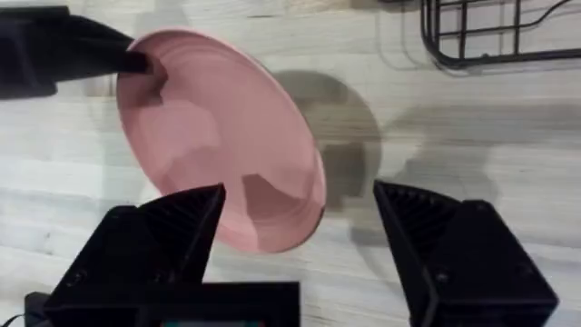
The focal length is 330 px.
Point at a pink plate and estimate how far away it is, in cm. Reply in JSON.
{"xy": [216, 130], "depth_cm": 24.0}
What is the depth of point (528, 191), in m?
0.308
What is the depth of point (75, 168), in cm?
47.1
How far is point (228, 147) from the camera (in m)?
0.241
